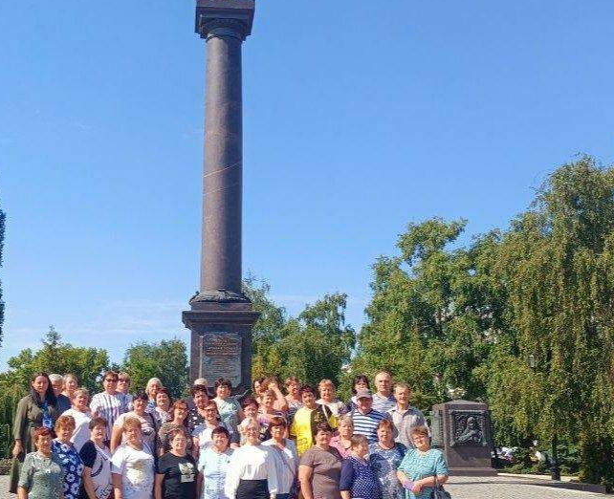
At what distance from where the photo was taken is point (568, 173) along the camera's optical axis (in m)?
26.3

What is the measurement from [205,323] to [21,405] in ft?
28.9

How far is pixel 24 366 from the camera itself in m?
42.9

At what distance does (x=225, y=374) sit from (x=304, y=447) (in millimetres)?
7869

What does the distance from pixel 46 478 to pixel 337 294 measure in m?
51.3

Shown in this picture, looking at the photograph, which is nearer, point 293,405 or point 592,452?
point 293,405

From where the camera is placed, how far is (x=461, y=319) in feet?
123

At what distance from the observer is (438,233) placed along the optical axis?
4178 cm

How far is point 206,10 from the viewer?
21002mm

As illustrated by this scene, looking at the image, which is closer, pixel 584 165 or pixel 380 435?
pixel 380 435

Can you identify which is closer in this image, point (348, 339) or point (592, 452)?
point (592, 452)

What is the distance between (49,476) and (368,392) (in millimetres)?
4382

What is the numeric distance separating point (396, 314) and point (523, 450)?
8532 mm

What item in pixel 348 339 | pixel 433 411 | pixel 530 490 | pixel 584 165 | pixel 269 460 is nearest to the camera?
pixel 269 460

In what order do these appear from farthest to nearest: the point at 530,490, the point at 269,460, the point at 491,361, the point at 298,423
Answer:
the point at 491,361, the point at 530,490, the point at 298,423, the point at 269,460

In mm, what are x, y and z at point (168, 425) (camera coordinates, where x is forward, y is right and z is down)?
(9244, -1572, 2008)

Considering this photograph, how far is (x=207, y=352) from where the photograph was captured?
59.2ft

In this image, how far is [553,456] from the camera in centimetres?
2527

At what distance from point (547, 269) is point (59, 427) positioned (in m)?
18.2

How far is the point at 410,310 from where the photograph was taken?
39129 mm

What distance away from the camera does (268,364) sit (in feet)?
159

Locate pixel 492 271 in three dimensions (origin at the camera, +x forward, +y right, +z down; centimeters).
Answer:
(2606, 584, 68)

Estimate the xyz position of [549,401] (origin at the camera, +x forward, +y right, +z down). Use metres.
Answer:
(23.67, 6.95, 4.35)
